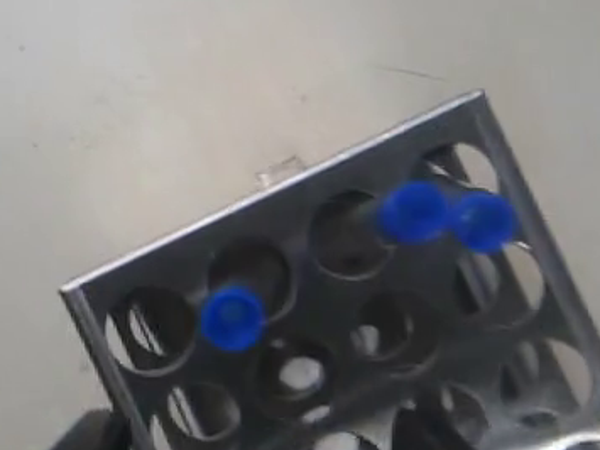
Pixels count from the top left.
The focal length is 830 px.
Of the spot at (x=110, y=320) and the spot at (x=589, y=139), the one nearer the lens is the spot at (x=110, y=320).
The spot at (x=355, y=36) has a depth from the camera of 28.2 cm.
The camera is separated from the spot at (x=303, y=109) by 28.0 cm.
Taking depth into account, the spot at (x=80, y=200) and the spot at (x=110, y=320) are 9.4 cm apart.
